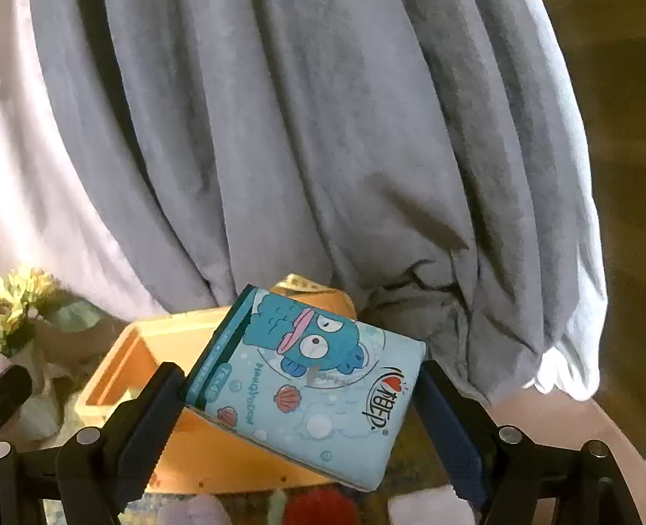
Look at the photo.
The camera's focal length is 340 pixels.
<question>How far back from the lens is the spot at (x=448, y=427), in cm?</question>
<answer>about 8.2 centimeters</answer>
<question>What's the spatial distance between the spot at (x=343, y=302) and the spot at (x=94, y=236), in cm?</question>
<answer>about 42.8 centimeters</answer>
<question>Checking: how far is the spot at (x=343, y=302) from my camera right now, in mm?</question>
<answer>about 411 millimeters</answer>
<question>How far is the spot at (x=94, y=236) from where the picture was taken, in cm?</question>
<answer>about 48.7 centimeters</answer>
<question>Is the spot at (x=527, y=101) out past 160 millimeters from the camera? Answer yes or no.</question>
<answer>yes</answer>
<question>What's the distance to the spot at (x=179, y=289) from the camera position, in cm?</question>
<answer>about 47.3 centimeters</answer>
